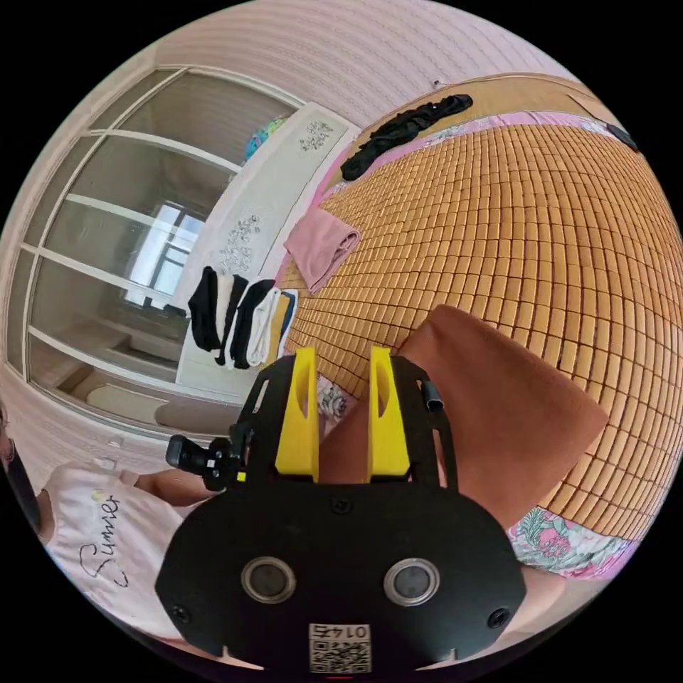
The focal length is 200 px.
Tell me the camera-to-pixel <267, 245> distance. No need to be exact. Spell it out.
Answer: one thousand seven millimetres
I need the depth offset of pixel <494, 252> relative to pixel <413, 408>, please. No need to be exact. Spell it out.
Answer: one hundred fifty-eight millimetres
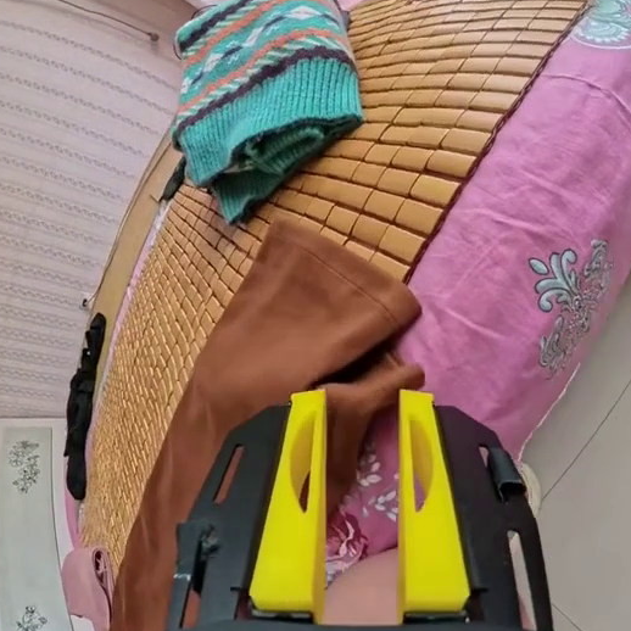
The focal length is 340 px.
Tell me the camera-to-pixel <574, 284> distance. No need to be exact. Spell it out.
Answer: one hundred eighty-three millimetres
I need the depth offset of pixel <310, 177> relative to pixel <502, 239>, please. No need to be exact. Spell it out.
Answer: one hundred seventy-two millimetres
